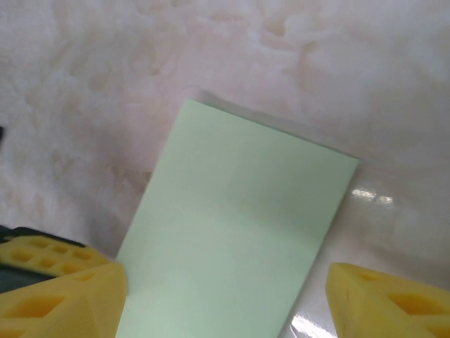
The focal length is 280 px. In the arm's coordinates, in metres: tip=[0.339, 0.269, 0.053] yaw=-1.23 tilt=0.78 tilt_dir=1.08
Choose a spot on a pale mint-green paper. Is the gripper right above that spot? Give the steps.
Pale mint-green paper: pixel (241, 200)
Where the gripper would land: (273, 256)
Error right in the picture ≈ -0.017 m
Error up in the picture ≈ 0.025 m
Picture right, in the arm's axes = (cos(yaw), sin(yaw)) = (cos(-1.23), sin(-1.23)) = (0.334, -0.942)
Picture up, in the arm's axes = (-sin(yaw), cos(yaw)) = (0.942, 0.334)
Move = error right * picture right + error up * picture up = -0.017 * (0.334, -0.942) + 0.025 * (0.942, 0.334) = (0.018, 0.024) m
Goal = tip + move = (0.339, 0.269) + (0.018, 0.024) = (0.357, 0.293) m
Length of the move = sqrt(0.018^2 + 0.024^2) = 0.030 m
Lined up (within 0.02 m)? 0.030 >= 0.02, so no
